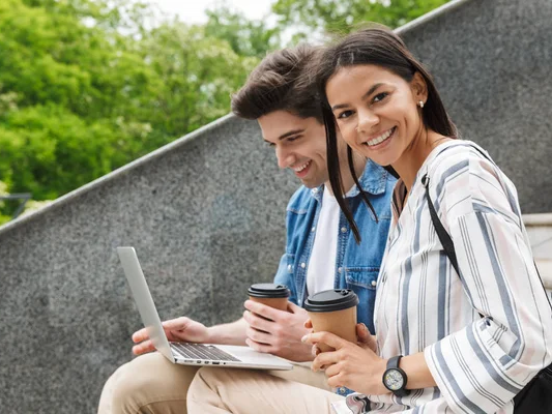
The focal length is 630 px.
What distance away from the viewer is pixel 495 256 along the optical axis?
3.83ft

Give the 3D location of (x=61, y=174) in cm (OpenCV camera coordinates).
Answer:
(-571, -87, 1682)

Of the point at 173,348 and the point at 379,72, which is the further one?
the point at 173,348

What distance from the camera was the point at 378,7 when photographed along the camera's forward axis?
22.3 m

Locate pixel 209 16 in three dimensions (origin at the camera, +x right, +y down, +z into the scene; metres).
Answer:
(-2.98, -8.60, 28.40)

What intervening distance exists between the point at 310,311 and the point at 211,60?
20.8 m

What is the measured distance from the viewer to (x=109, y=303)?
3150mm

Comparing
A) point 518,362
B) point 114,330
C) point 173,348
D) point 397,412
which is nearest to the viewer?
point 518,362

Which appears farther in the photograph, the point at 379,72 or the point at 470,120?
the point at 470,120

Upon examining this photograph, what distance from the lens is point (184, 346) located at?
2191 mm

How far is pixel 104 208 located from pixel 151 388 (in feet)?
4.47

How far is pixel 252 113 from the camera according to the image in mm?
2477

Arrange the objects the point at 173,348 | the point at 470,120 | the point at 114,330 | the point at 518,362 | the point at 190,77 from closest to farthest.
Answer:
the point at 518,362, the point at 173,348, the point at 114,330, the point at 470,120, the point at 190,77

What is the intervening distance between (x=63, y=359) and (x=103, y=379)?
8.5 inches

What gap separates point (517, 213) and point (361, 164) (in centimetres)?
108

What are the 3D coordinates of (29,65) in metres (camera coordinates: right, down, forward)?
(-6.13, -3.51, 15.70)

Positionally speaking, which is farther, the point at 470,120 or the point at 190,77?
the point at 190,77

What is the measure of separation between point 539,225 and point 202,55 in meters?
19.3

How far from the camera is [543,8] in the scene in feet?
12.7

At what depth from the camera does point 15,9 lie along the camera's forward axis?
1529 centimetres

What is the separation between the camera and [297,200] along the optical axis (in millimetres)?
2623

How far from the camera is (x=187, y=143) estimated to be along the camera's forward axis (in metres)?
3.26

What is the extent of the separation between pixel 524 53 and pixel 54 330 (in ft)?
10.2
